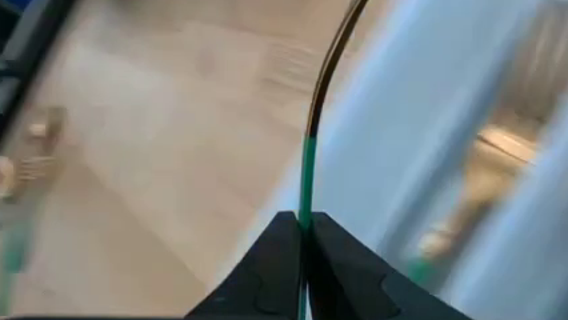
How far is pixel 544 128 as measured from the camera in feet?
0.47

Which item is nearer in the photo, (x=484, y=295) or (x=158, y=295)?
(x=484, y=295)

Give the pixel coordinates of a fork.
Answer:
(335, 38)

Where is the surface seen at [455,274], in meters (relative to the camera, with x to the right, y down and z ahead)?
(0.058, 0.039, 0.150)

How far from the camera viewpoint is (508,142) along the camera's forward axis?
0.15 m

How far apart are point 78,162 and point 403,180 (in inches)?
12.34

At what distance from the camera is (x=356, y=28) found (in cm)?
22.2

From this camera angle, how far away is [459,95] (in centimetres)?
16.3

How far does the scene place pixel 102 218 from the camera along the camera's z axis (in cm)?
31.9

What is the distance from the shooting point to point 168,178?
281 mm

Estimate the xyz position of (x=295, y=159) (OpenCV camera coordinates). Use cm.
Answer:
(0.5, 0.0, 21.8)

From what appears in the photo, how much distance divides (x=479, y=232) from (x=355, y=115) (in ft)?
0.19

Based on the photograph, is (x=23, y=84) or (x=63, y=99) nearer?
(x=63, y=99)

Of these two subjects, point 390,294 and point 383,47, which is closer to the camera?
point 390,294

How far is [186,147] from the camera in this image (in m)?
0.28

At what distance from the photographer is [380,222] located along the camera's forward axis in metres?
0.17

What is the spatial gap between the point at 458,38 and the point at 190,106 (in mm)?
190

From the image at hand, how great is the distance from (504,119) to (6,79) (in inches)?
23.03
